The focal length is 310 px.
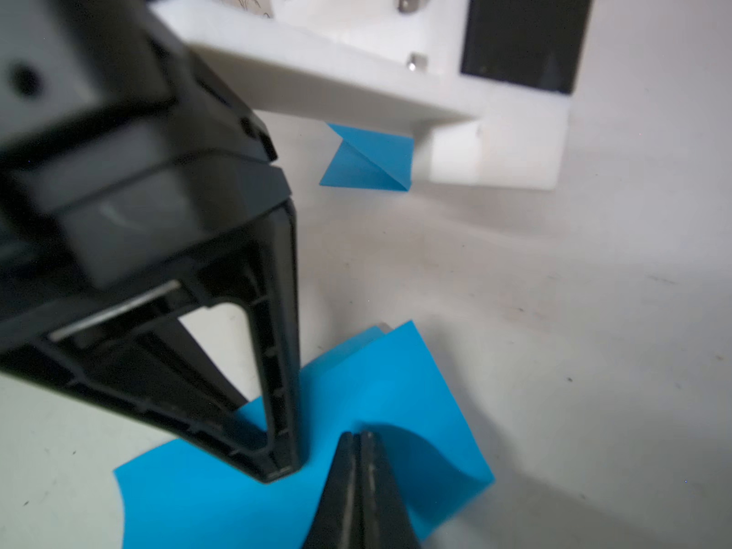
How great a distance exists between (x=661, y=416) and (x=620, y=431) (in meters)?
0.014

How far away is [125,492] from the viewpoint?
10.2 centimetres

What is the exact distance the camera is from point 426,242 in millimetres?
152

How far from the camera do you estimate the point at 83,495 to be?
0.364 feet

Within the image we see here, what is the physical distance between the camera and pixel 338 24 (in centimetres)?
6.9

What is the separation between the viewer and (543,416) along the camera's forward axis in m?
0.104

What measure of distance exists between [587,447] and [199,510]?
0.408ft

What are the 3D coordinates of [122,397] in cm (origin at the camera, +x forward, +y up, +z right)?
(6.8, -2.6, -5.6)

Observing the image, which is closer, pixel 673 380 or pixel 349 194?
pixel 673 380

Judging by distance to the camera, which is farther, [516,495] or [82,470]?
[82,470]

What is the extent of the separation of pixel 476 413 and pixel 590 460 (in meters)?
0.033

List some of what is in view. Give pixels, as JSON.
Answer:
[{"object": "blue sheet", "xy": [386, 380]}, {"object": "small folded blue paper", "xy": [368, 161]}]

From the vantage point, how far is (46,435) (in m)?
0.126

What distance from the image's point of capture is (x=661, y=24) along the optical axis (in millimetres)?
238

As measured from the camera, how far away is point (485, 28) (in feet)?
0.226

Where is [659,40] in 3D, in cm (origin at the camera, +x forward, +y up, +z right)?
(22.6, 15.5, 20.8)

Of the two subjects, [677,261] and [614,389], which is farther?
[677,261]

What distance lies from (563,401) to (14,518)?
0.663ft
